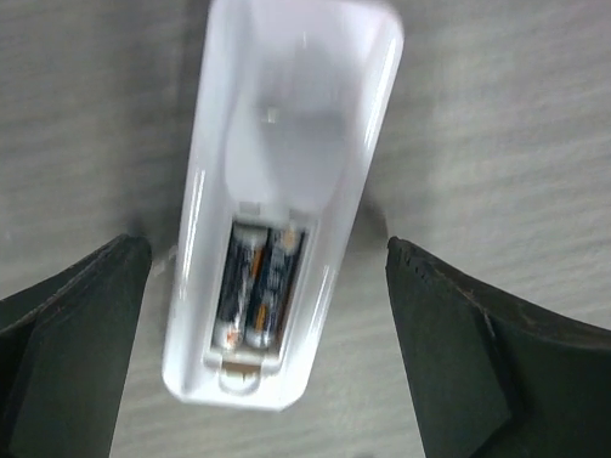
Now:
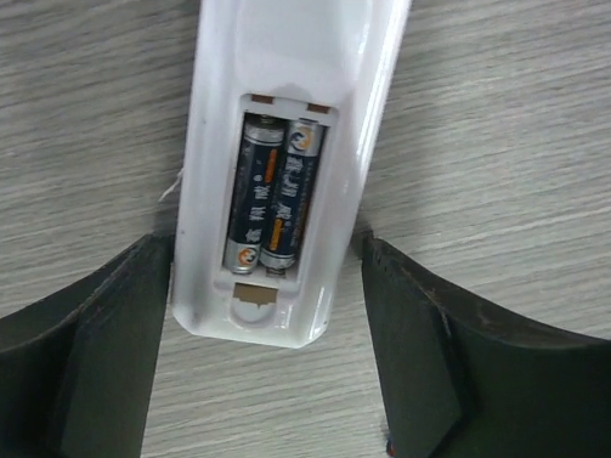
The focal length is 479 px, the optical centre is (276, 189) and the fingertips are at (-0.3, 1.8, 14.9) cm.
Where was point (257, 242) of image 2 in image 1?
[243, 326]
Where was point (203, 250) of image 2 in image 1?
[194, 331]
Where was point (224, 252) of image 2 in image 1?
[213, 333]
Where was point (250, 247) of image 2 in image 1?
[237, 331]
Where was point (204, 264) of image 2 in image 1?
[195, 342]
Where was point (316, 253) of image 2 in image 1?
[297, 331]
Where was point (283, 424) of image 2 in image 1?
out of view
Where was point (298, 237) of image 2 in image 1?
[279, 321]
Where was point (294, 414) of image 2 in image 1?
out of view
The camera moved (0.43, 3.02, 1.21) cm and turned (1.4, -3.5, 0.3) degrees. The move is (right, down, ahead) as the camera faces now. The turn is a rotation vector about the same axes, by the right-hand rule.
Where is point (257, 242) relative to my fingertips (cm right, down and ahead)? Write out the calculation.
In image 1: (243, 326)
Lens distortion: small
Corrected for the turn = (243, 326) rotated by (-1.4, 3.5, -0.3) degrees = (273, 339)
Shift in y = 339 - 242 = 97 px
Pixels from centre = 339 - 189 = 150 px
Depth = (focal length * move down - pixels from centre * move ahead) / shift = (479 * 3.02 - 150 * 1.21) / 97 = (1446.58 - 181.5) / 97 = 1265.08 / 97 = 13.0 cm
Right of the camera = (x - centre x) * depth / focal length = (257 - 276) * 13.0 / 479 = -0.5 cm
Down from the camera = (y - centre y) * depth / focal length = (242 - 189) * 13.0 / 479 = 1.4 cm
Offset = (right, down, depth) - fingertips = (-0.5, 1.4, 13.0) - (-0.3, 1.8, 14.9) = (-0.2, -0.4, -1.9) cm
Between the fingers? maybe
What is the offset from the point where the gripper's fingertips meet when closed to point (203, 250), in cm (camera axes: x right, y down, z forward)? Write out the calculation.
In image 1: (194, 331)
Lens distortion: small
Corrected for the turn = (194, 331) rotated by (-1.4, 3.5, -0.3) degrees = (224, 343)
Shift in y = 343 - 250 = 93 px
Pixels from centre = 343 - 189 = 154 px
Depth = (focal length * move down - pixels from centre * move ahead) / shift = (479 * 3.02 - 154 * 1.21) / 93 = (1446.58 - 186.34) / 93 = 1260.24 / 93 = 13.6 cm
Right of the camera = (x - centre x) * depth / focal length = (203 - 276) * 13.6 / 479 = -2.1 cm
Down from the camera = (y - centre y) * depth / focal length = (250 - 189) * 13.6 / 479 = 1.7 cm
Offset = (right, down, depth) - fingertips = (-2.1, 1.7, 13.6) - (-0.3, 1.8, 14.9) = (-1.8, -0.1, -1.3) cm
Between the fingers? maybe
